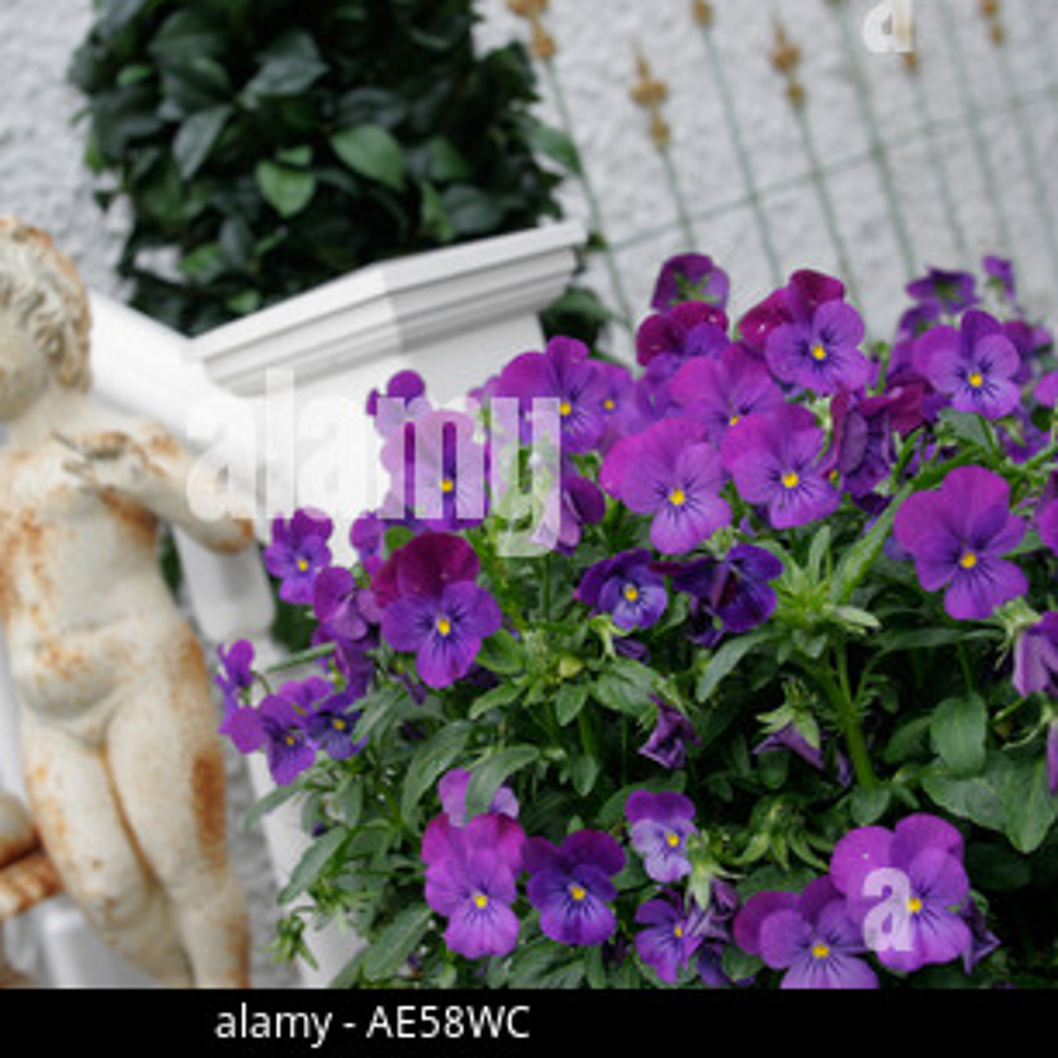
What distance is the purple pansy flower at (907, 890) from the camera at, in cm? 67.5
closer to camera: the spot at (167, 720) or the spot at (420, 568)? spot at (420, 568)
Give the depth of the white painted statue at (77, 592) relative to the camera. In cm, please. 96.7
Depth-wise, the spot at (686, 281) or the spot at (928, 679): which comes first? spot at (928, 679)
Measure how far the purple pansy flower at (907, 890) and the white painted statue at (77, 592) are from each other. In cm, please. 40.6
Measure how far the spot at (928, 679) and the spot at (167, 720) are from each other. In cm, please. 35.1
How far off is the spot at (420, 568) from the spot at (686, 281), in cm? 18.1
